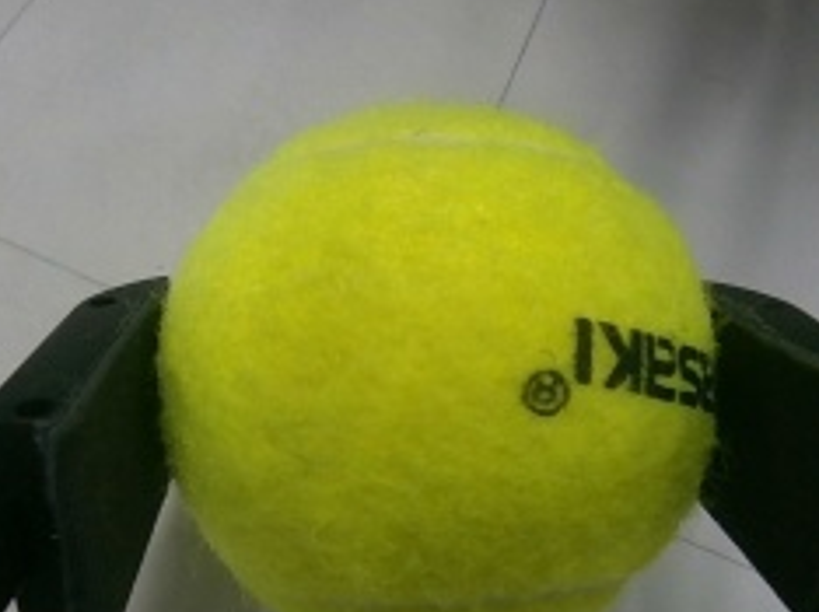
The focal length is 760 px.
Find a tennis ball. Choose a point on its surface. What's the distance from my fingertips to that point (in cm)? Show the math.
Where the fingertips would meet: at (411, 366), depth: about 10.8 cm
Tennis ball: at (435, 365), depth: about 6.2 cm
Ahead = object depth - fingertip depth = 6.2 - 10.8 = -4.6 cm
Right of the fingertips: about 0.0 cm
Down from the fingertips: about 0.2 cm
Distance = sqrt(ahead^2 + right^2 + down^2) = sqrt((-4.6)^2 + 0.0^2 + 0.2^2) = 4.6 cm
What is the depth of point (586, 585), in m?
0.072
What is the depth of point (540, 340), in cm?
6.3
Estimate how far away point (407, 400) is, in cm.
6.2
